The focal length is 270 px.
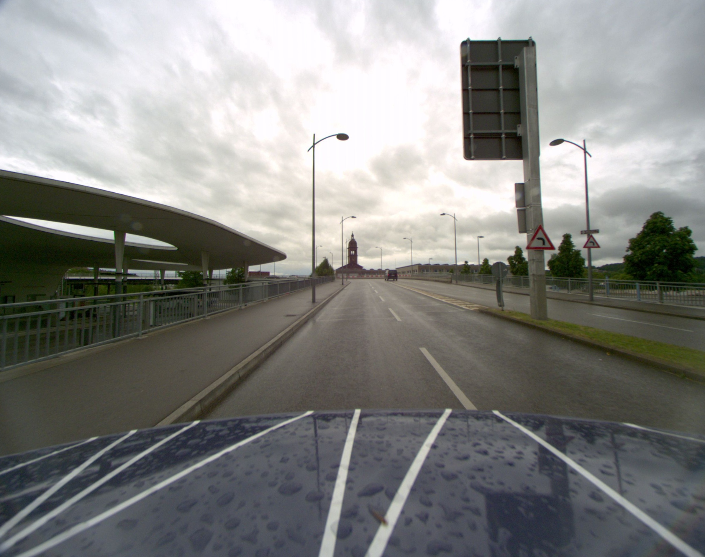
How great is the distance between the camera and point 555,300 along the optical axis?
1534cm

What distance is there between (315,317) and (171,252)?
2748 centimetres

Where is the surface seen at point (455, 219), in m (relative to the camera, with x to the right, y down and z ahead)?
(12.67, -7.17, 32.63)

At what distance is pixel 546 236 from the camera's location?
7.35 m

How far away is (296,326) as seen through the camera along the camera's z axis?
26.2 ft

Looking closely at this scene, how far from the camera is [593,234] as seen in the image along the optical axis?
13614 mm

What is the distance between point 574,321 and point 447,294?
32.8 feet

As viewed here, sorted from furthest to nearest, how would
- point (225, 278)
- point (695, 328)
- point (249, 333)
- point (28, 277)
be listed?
point (225, 278), point (28, 277), point (695, 328), point (249, 333)

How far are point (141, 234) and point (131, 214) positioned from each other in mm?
3953

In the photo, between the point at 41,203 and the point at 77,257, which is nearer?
the point at 41,203

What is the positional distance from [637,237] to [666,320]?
20.9 feet

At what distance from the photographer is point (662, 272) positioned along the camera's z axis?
40.3ft

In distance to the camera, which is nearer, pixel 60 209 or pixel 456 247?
pixel 60 209

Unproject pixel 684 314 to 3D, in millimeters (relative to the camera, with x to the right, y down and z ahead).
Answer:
(12929, 1393, 10196)

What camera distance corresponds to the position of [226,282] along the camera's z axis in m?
72.6

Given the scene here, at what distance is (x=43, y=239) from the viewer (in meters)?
21.0

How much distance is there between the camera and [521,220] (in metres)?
7.69

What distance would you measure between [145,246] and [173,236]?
12.5 m

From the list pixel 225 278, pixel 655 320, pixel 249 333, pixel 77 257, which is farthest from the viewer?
pixel 225 278

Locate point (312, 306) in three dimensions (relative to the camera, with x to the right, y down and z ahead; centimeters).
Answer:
(-187, 129, 1263)

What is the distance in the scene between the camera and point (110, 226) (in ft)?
50.8

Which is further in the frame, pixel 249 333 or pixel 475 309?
pixel 475 309

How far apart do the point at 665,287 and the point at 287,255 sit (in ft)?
112
